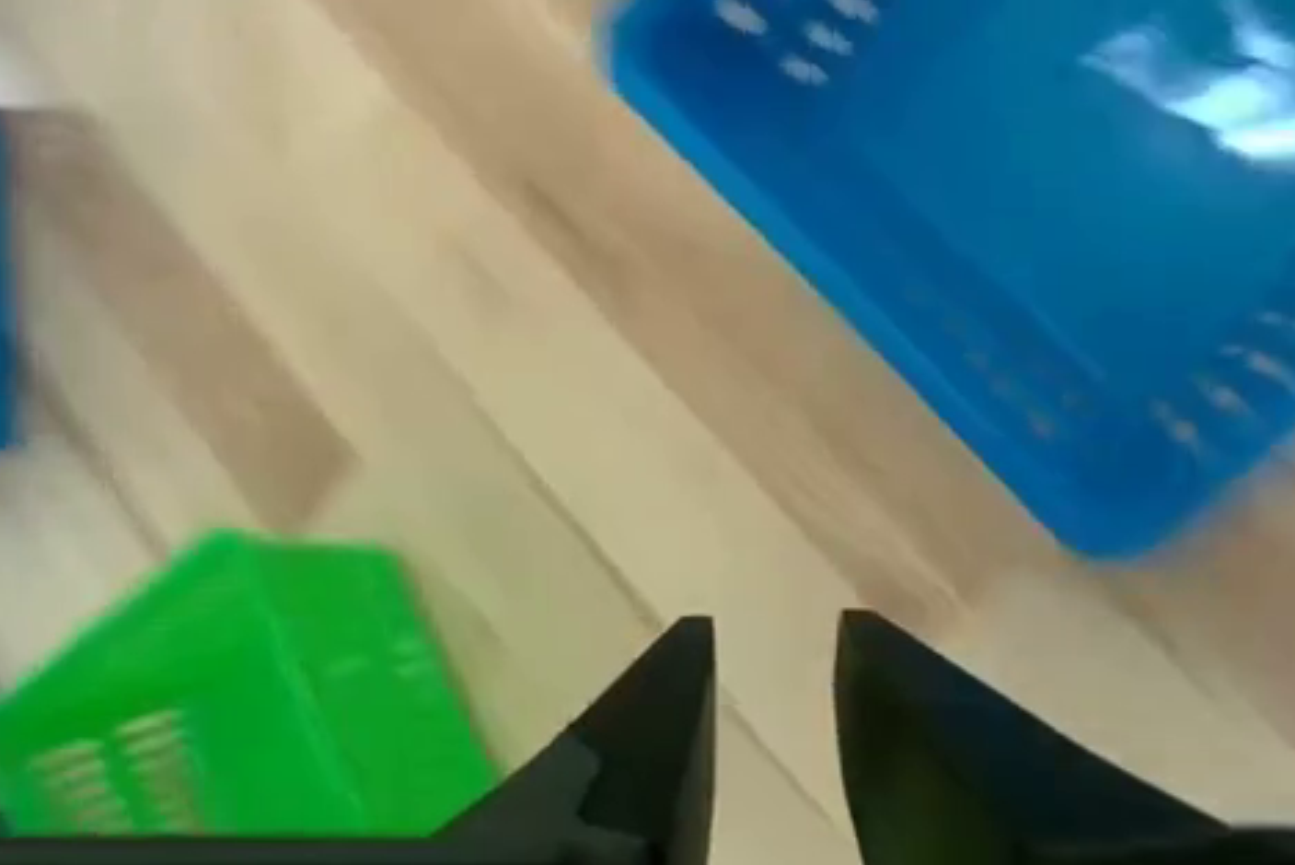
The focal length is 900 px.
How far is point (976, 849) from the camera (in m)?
0.066
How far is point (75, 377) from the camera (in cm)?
33.4
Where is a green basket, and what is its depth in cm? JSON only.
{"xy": [247, 714], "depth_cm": 29.3}
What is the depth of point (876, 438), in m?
0.200
